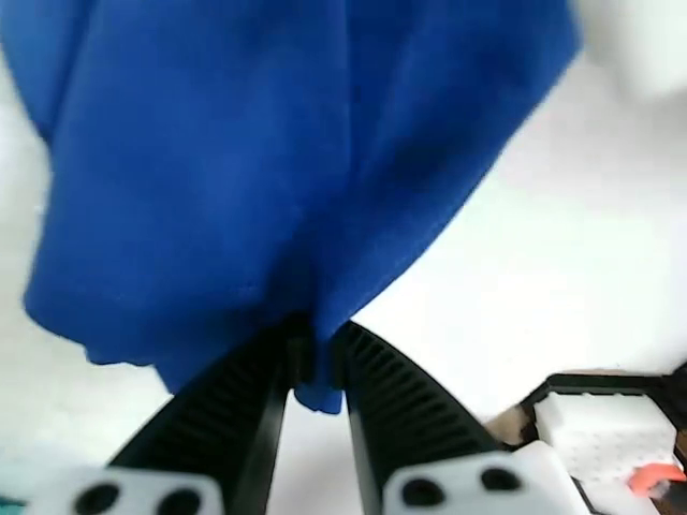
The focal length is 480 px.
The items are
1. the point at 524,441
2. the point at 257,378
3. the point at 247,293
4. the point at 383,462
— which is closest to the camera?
the point at 383,462

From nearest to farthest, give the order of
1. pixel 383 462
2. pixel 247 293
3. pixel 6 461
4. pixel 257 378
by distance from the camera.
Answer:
pixel 383 462 < pixel 257 378 < pixel 247 293 < pixel 6 461

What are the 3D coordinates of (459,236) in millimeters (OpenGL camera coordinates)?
(36, 6, -150)

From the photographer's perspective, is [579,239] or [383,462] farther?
[579,239]

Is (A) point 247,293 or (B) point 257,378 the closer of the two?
(B) point 257,378

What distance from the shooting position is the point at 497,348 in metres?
0.18

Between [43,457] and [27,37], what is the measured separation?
0.499ft

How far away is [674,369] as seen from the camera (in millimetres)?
203

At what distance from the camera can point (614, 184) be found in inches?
5.76

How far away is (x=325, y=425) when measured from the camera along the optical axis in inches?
7.50

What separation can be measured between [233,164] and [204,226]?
19mm

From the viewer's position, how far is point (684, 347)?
0.19 metres

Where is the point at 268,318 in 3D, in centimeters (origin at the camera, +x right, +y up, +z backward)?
(-2.2, -1.8, -14.3)

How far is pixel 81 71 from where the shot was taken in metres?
0.10

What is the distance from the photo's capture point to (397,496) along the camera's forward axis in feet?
0.23

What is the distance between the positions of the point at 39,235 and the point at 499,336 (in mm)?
150

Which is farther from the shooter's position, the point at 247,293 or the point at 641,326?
the point at 641,326

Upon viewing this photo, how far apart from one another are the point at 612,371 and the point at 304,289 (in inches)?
5.47

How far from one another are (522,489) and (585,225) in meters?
0.10

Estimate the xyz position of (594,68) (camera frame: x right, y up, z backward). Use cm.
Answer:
(6.6, 4.9, -12.7)

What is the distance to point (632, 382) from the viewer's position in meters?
0.20

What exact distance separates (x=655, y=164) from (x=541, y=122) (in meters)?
0.04

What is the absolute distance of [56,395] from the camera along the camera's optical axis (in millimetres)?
165
